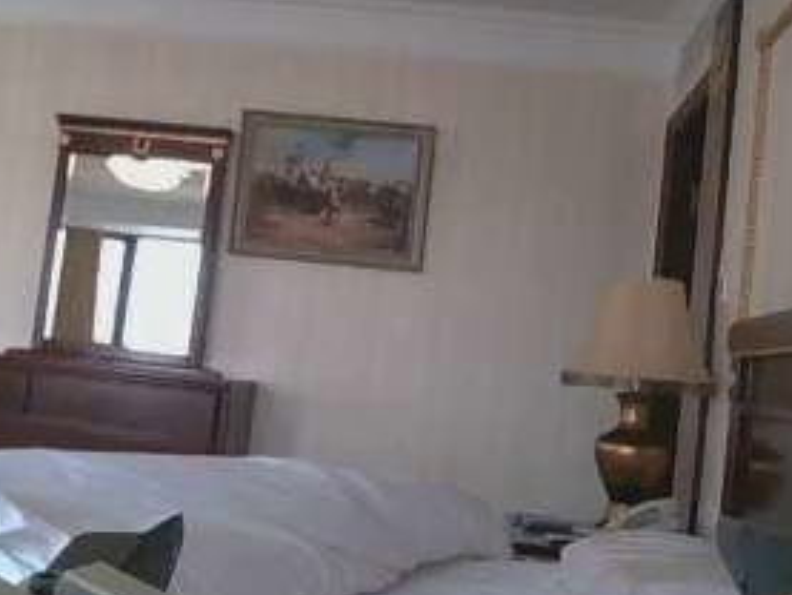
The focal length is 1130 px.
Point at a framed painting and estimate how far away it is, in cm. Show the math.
Position in the image: (327, 187)
Edge pixels: (235, 181), (426, 199)
Span in pixels = √((426 - 235)² + (199 - 181)²) = 192 px
True span ≈ 76.9 cm
Distance = focal length × true span / span in pixels = 1130 × 76.9 / 192 = 452.6 cm
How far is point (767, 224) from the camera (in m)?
2.74
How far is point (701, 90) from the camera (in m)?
3.79
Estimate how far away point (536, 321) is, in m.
4.39
